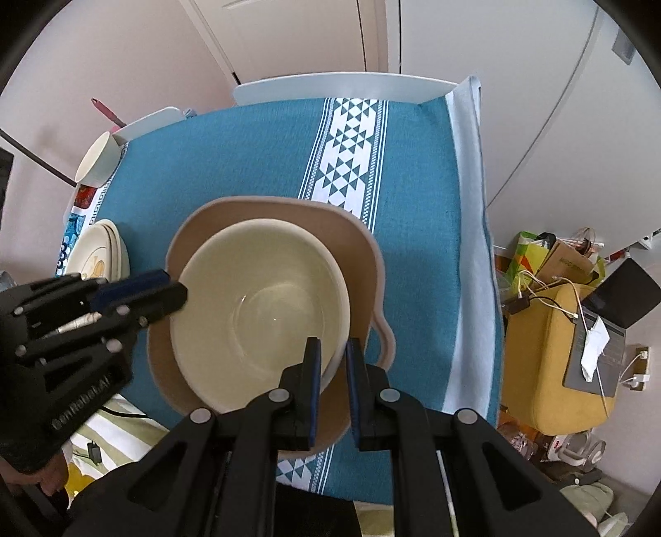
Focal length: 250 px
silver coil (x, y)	Not in the image
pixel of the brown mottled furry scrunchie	Not in frame
cream bowl in view	Yes
